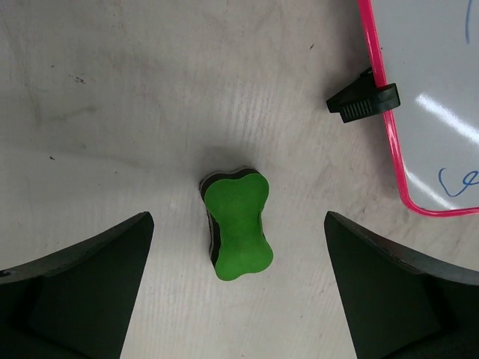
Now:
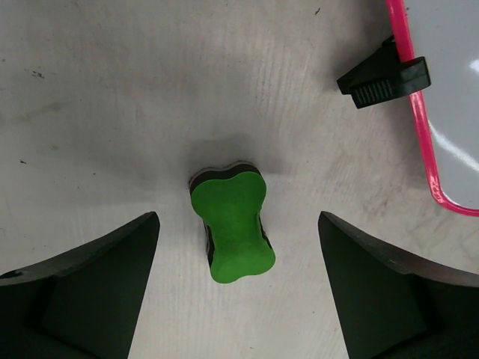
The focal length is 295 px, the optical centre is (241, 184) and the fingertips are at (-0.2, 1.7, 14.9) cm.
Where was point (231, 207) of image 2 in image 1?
[238, 205]
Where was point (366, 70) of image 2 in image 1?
[350, 93]
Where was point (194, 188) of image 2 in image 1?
[208, 187]
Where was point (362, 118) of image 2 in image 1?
[345, 134]
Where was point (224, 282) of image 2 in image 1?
[226, 279]
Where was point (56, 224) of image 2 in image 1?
[72, 220]
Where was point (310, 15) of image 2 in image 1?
[307, 49]
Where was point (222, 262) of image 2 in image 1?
[226, 258]
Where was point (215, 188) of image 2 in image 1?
[226, 186]
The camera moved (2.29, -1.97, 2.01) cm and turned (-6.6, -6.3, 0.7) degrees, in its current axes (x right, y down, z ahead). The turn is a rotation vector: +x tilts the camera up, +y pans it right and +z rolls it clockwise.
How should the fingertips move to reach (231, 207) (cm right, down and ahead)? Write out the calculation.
Match in image 1: (238, 205)
Lens distortion: small
Without the rotation = (238, 205) rotated by (6.6, 6.3, -0.7) degrees = (271, 171)
Parallax in x = 271 - 231 = 40 px
Pixels from centre = 271 - 241 = 30 px
Depth = (focal length · move right - pixels from centre · move ahead) / parallax = (295 · 2.29 - 30 · 2.01) / 40 = (675.55 - 60.3) / 40 = 615.25 / 40 = 15.4 cm
Right of the camera = (x - centre x) · depth / focal length = (231 - 241) · 15.4 / 295 = -0.5 cm
Down from the camera = (y - centre y) · depth / focal length = (207 - 184) · 15.4 / 295 = 1.2 cm
From the fingertips = (right, down, depth) - fingertips = (-0.5, 1.2, 15.4) - (-0.2, 1.7, 14.9) = (-0.3, -0.5, 0.5) cm
Between the fingers? maybe
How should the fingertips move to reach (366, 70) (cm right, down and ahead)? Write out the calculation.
Match in image 1: (350, 93)
Lens distortion: small
Without the rotation = (350, 93) rotated by (6.6, 6.3, -0.7) degrees = (393, 47)
Parallax in x = 393 - 366 = 27 px
Pixels from centre = 393 - 241 = 152 px
Depth = (focal length · move right - pixels from centre · move ahead) / parallax = (295 · 2.29 - 152 · 2.01) / 27 = (675.55 - 305.52) / 27 = 370.03 / 27 = 13.7 cm
Right of the camera = (x - centre x) · depth / focal length = (366 - 241) · 13.7 / 295 = 5.8 cm
Down from the camera = (y - centre y) · depth / focal length = (70 - 184) · 13.7 / 295 = -5.3 cm
From the fingertips = (right, down, depth) - fingertips = (5.8, -5.3, 13.7) - (-0.2, 1.7, 14.9) = (6.0, -7.0, -1.2) cm
Between the fingers? no
